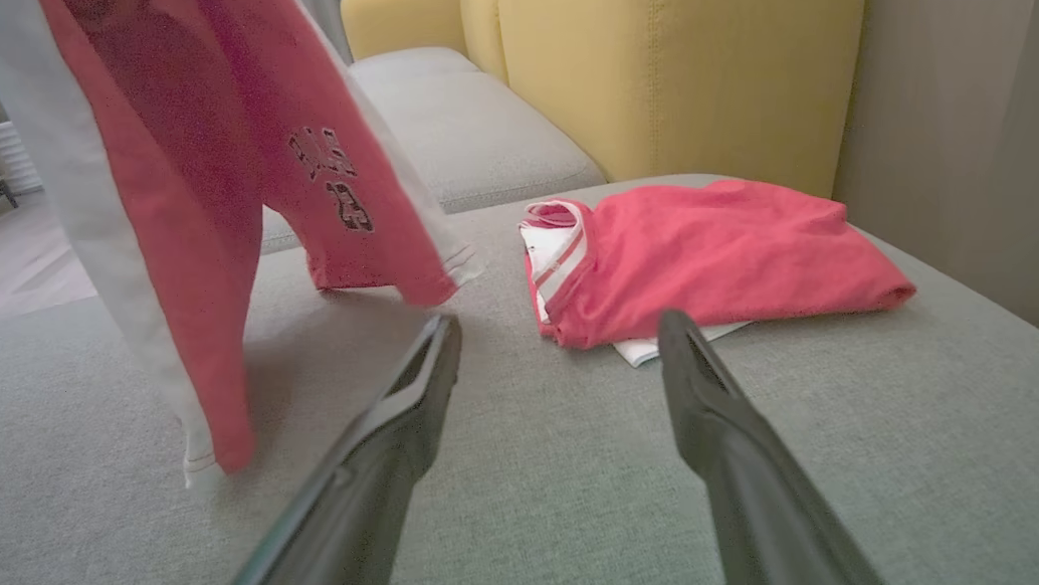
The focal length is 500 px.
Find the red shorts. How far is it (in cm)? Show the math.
Position in the image: (160, 87)
Endpoints: (47, 191), (333, 47)
Size in the image = sqrt((333 - 47)^2 + (191 - 47)^2) = 320 px
True size: about 11.4 cm
Distance = focal length * true size / size in the image = 500 * 11.4 / 320 = 17.8 cm
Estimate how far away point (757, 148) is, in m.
0.635
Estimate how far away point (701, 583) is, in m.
0.170
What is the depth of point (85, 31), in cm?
16.6
